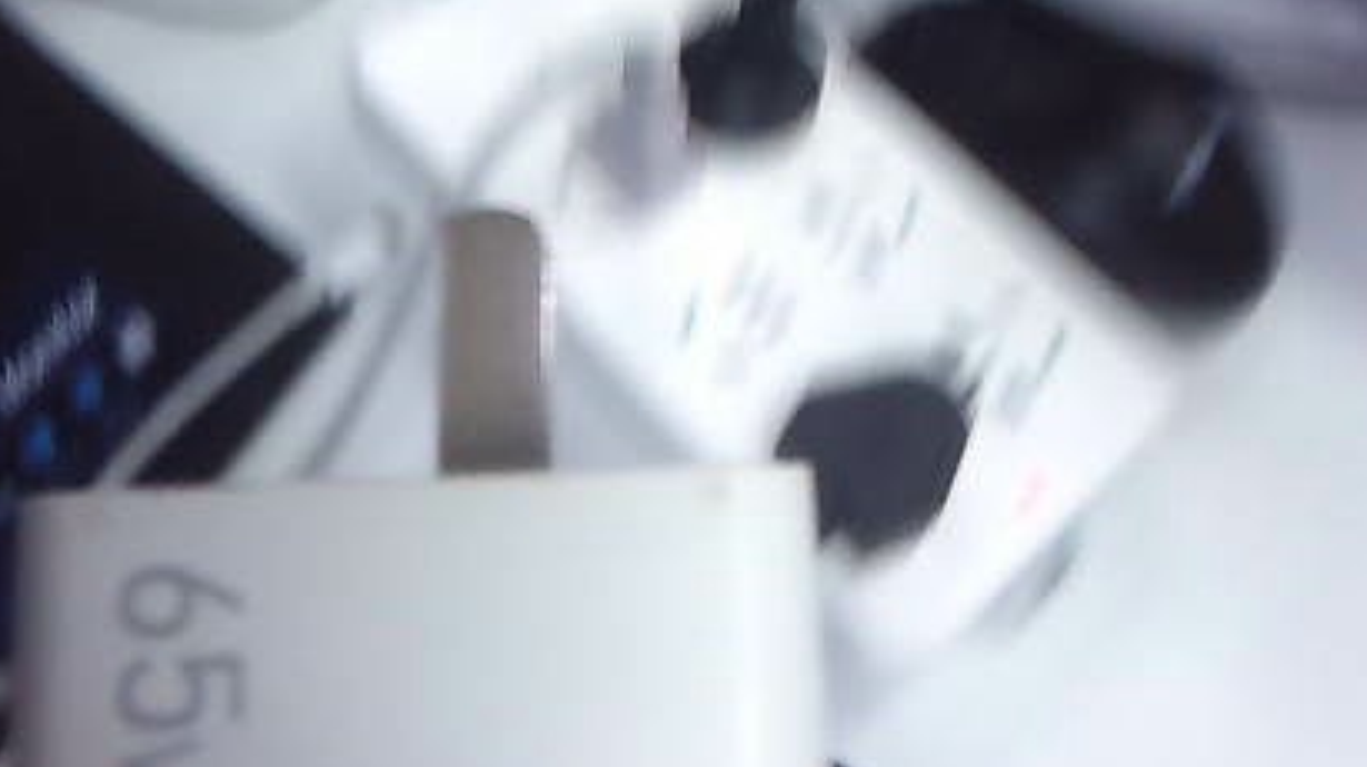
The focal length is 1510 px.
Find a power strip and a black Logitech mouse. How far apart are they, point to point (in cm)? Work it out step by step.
Power strip: pixel (845, 251), depth ≈ 32.7 cm
Black Logitech mouse: pixel (1121, 138), depth ≈ 33.2 cm
Gap across the image ≈ 6.6 cm
Depth gap = 33.2 - 32.7 = 0.5 cm
Distance = sqrt(gap across the image^2 + depth gap^2) = sqrt(6.6^2 + 0.5^2) = 6.6 cm
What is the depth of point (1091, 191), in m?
0.333
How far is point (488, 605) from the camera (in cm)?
7.8
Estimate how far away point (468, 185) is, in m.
0.345
